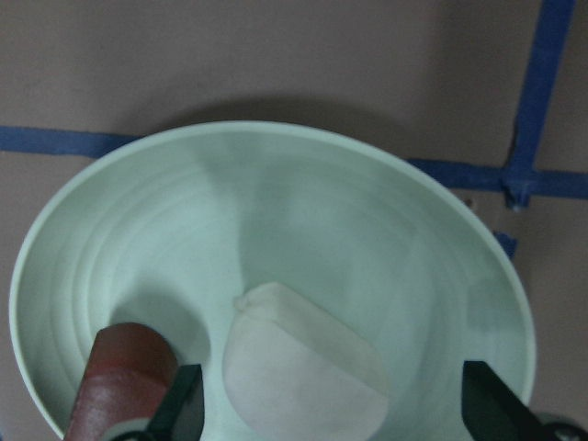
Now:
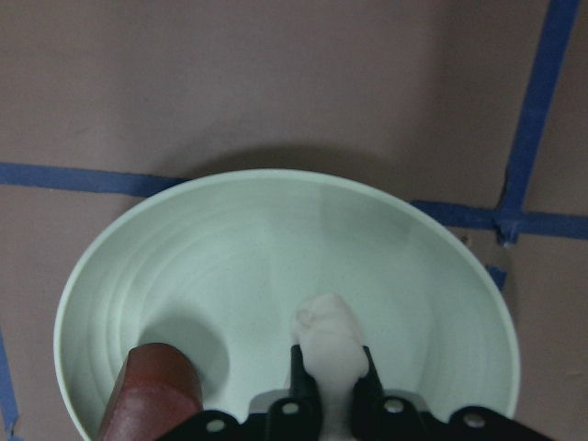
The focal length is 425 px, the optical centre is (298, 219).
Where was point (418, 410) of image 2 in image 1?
on the gripper
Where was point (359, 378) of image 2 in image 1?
on the gripper
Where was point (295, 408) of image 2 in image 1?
on the gripper
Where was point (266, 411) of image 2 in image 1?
on the gripper
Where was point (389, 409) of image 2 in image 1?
on the gripper
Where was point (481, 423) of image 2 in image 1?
on the gripper
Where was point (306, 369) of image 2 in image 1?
on the gripper
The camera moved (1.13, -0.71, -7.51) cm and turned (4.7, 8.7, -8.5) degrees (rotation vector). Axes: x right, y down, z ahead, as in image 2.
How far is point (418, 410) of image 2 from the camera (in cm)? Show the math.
Match in image 1: it moves with the camera, so can't triangulate
Depth by eye ≈ 11.6 cm
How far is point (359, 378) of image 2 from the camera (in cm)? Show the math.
Match in image 1: it moves with the camera, so can't triangulate
Depth by eye ≈ 13.3 cm
